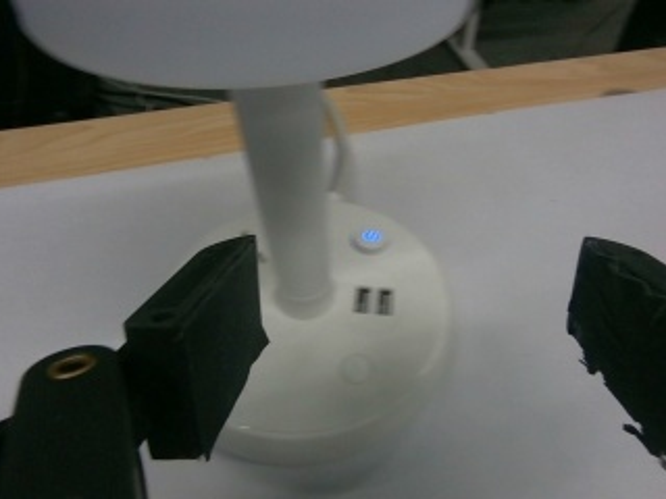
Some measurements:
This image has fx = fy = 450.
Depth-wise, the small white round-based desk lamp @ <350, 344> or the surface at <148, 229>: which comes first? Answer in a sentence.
That would be the small white round-based desk lamp @ <350, 344>.
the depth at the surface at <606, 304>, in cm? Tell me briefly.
Roughly 8.4 cm.
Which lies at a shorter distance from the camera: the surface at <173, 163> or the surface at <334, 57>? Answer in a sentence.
It looks like the surface at <334, 57> is nearer.
